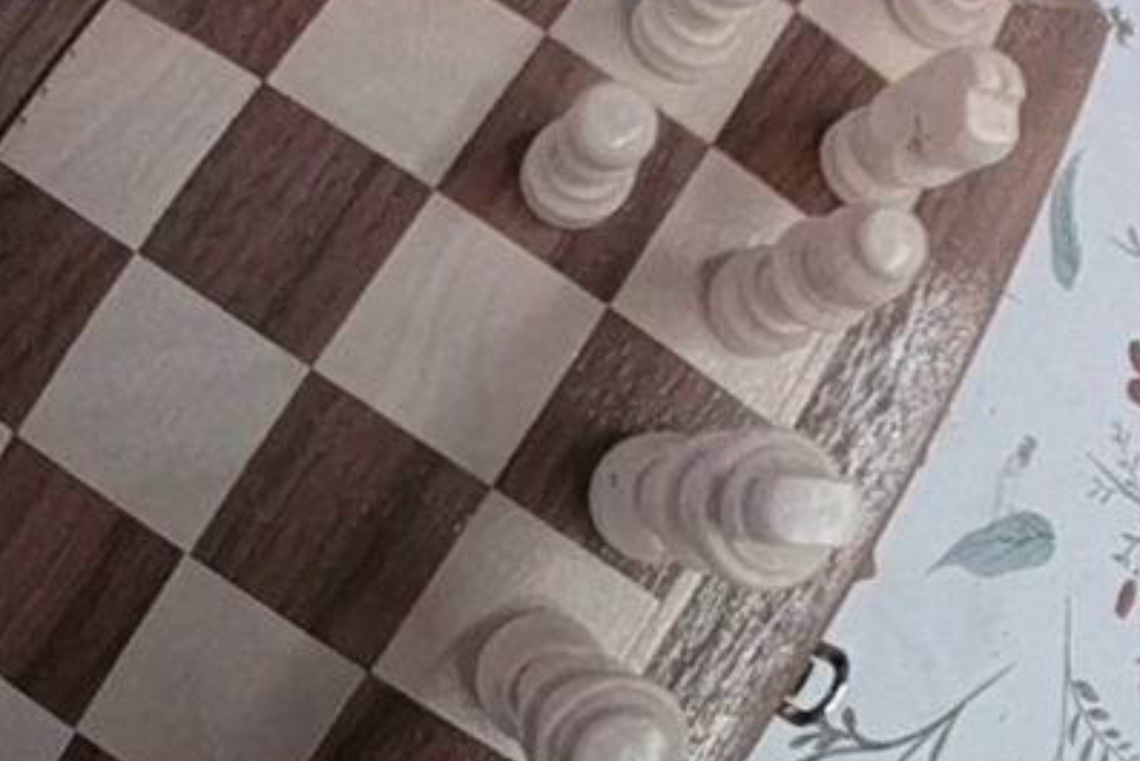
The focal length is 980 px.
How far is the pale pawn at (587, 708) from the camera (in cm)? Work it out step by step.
Real size ≈ 1.3 cm
Edges: (527, 754), (635, 673)
Apparent size = √((635 - 527)² + (754 - 673)²) = 135 px
Distance = focal length × real size / apparent size = 980 × 1.3 / 135 = 9.4 cm
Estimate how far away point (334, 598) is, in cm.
13.2
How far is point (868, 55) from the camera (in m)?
0.141
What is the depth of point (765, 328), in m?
0.127
